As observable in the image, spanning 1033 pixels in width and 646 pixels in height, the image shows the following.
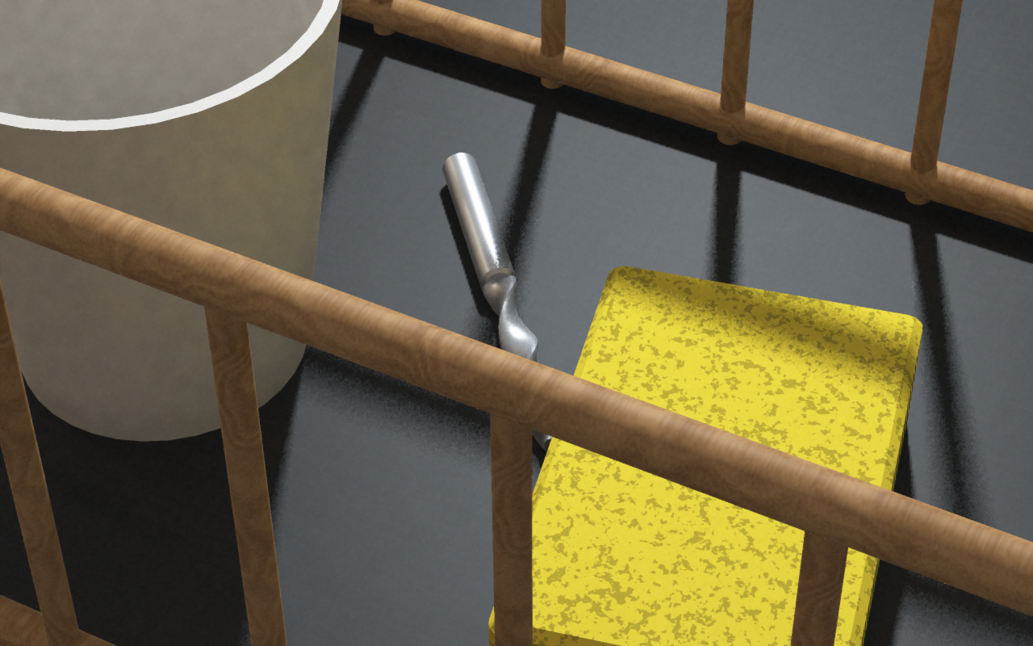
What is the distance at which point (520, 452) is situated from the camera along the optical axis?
32.8cm

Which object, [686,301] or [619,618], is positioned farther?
[686,301]

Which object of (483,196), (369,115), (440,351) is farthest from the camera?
(369,115)

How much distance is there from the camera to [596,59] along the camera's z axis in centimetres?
56.2

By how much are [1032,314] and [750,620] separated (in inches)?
5.38

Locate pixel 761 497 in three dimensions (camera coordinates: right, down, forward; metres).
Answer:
(0.033, 0.023, 0.305)

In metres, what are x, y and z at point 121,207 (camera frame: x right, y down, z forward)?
(-0.074, -0.022, 0.425)

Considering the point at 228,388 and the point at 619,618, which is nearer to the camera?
the point at 228,388

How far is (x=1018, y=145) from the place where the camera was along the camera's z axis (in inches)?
21.78

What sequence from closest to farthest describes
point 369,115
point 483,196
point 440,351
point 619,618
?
point 440,351
point 619,618
point 483,196
point 369,115

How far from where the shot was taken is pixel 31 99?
0.491 metres

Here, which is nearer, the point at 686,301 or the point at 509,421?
the point at 509,421

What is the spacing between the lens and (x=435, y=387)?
1.059ft

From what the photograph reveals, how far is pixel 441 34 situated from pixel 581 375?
5.87 inches

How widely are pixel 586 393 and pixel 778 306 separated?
161 mm

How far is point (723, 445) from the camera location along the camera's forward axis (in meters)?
0.308

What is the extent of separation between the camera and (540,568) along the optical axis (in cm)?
41.9

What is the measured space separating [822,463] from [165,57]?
6.75 inches

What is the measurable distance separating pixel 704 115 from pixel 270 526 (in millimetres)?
211

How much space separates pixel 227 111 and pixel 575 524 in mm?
100

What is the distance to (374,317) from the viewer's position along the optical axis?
0.326 metres

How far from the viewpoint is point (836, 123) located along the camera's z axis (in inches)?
22.04

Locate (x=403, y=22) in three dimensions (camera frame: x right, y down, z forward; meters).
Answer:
(-0.029, -0.076, 0.578)
